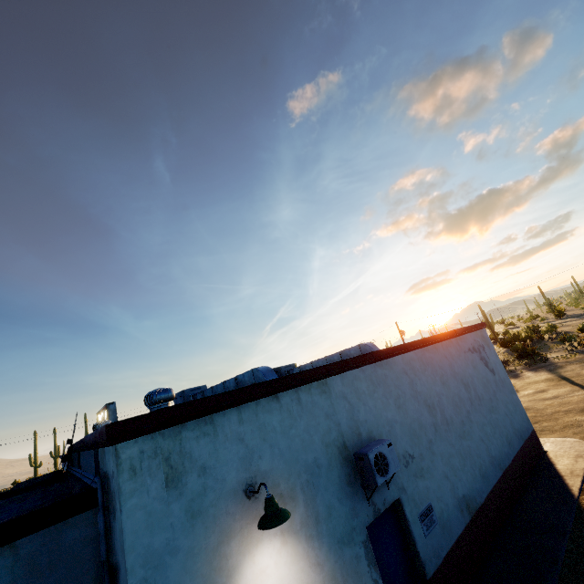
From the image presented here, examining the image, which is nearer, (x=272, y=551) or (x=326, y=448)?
(x=272, y=551)

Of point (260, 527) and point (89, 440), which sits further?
point (89, 440)

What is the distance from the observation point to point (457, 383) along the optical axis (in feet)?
29.9

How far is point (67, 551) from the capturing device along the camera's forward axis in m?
4.08

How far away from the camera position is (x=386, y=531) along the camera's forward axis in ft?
18.4

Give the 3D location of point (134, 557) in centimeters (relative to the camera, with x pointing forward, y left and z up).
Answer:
(330, 178, -299)

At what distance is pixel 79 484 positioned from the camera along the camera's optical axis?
18.2 feet

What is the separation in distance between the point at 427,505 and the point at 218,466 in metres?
4.93

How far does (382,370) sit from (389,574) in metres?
3.73

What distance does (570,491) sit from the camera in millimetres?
8133

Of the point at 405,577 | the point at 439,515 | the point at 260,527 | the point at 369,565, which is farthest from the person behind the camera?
the point at 439,515

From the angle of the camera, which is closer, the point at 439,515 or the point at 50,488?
the point at 439,515

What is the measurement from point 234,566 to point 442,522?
492 cm

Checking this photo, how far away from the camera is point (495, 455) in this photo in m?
8.73

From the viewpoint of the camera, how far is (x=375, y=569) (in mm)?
4965

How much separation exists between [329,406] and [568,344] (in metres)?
37.0

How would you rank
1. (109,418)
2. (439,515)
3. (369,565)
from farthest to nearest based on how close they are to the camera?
(109,418)
(439,515)
(369,565)

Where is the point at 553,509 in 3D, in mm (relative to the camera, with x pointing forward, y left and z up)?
(7617, -6820, -5677)

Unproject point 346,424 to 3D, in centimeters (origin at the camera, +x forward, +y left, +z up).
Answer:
(586, -109, -266)

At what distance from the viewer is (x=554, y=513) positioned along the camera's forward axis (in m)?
7.47

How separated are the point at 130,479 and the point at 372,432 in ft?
15.0

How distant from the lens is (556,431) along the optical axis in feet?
40.5

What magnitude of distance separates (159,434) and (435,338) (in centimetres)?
833
